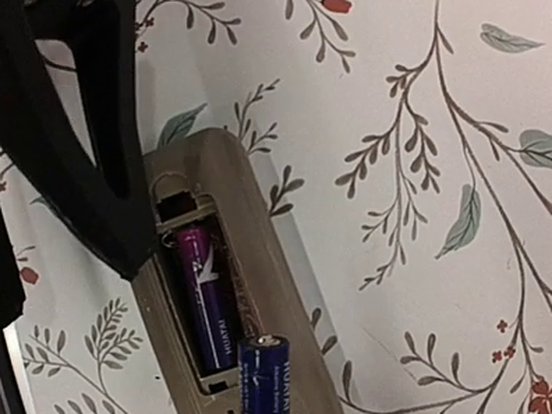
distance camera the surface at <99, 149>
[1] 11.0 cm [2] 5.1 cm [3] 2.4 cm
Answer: [1]
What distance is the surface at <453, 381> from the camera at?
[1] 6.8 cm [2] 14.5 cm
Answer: [2]
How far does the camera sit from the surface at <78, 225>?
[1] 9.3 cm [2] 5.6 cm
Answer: [1]
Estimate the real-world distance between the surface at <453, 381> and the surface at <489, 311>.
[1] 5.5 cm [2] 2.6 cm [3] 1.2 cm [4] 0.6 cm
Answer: [2]
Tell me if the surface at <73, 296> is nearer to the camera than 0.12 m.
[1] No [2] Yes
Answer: [1]
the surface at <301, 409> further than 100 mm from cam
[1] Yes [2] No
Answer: [1]
